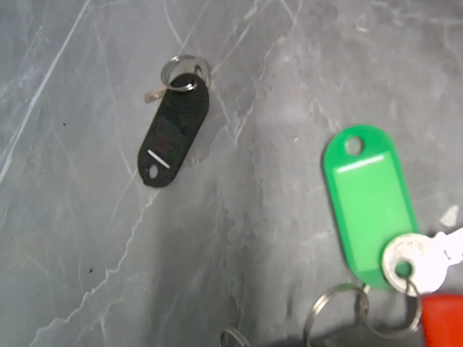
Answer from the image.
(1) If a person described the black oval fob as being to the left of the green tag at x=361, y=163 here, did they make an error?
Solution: No
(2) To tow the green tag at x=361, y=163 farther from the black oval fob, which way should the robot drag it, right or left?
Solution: Right
